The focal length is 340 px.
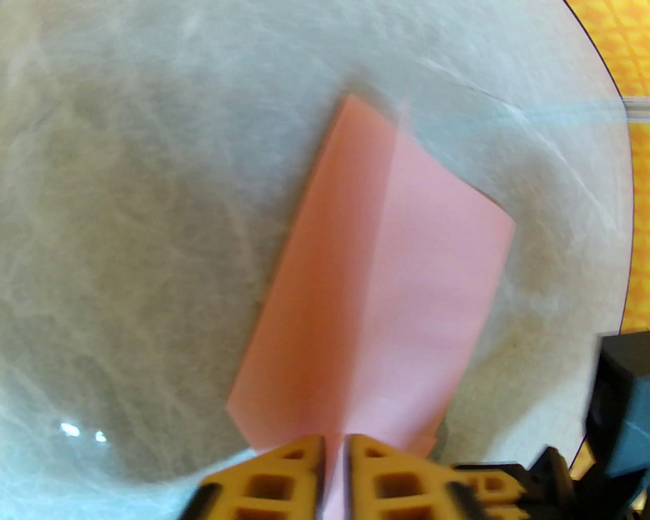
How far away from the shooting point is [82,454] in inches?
2.66

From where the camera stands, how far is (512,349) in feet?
0.529

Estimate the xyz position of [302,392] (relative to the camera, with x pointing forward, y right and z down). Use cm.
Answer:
(9.9, -0.6, 3.6)

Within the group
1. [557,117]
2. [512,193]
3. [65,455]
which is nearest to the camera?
[65,455]

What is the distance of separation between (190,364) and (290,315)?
3.1cm

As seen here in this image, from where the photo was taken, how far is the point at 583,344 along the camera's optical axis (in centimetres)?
24.6

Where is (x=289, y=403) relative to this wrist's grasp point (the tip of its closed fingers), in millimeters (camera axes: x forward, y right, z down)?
(6, -5, -6)

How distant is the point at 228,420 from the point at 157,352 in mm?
29

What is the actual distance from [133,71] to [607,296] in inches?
17.18

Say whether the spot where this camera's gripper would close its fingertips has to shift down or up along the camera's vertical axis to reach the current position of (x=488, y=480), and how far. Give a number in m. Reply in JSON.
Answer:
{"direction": "down", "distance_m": 0.048}

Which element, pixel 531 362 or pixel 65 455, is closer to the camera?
pixel 65 455

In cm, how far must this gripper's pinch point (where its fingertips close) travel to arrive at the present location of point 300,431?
1.1

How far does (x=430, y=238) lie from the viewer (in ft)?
0.379

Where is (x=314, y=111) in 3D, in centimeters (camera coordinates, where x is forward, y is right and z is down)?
(8.8, -0.3, -4.5)

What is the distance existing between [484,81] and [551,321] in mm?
156

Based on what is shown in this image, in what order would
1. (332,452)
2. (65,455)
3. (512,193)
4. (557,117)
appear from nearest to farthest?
(65,455) → (332,452) → (512,193) → (557,117)

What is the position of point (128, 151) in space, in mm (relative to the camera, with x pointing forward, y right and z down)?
(67, -46, -29)

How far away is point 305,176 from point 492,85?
110 mm

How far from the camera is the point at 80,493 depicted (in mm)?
67

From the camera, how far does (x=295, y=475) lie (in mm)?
66

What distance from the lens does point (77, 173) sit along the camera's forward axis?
0.061m

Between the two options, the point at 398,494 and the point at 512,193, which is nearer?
the point at 398,494

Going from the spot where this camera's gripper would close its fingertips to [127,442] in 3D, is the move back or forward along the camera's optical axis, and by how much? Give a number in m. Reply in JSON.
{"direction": "back", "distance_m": 0.017}

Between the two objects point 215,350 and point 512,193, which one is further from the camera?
point 512,193

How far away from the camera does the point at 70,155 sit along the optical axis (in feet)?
0.194

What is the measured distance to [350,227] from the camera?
9.9 centimetres

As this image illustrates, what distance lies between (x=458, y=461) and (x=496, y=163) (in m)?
0.156
